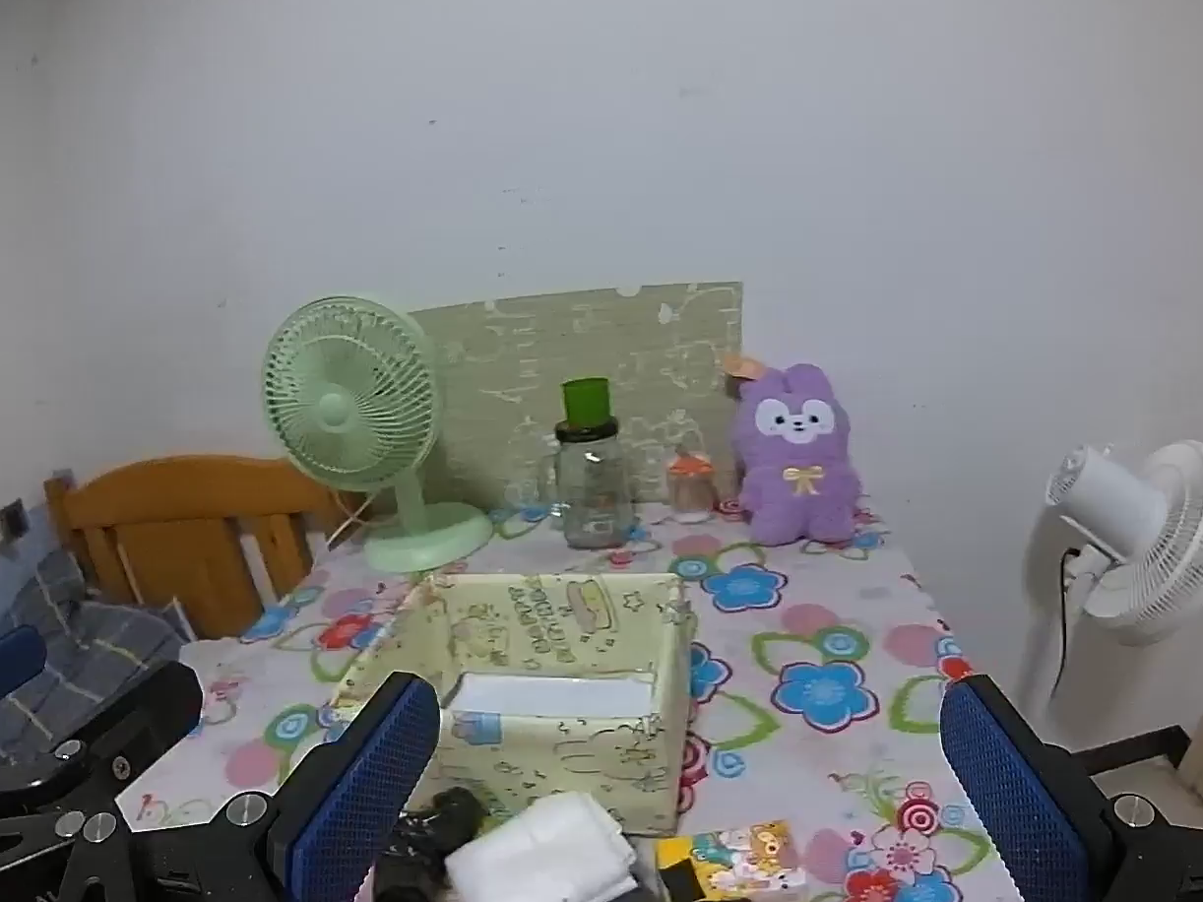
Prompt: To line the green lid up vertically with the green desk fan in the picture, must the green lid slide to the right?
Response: no

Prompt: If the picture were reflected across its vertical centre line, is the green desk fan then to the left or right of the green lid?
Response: right

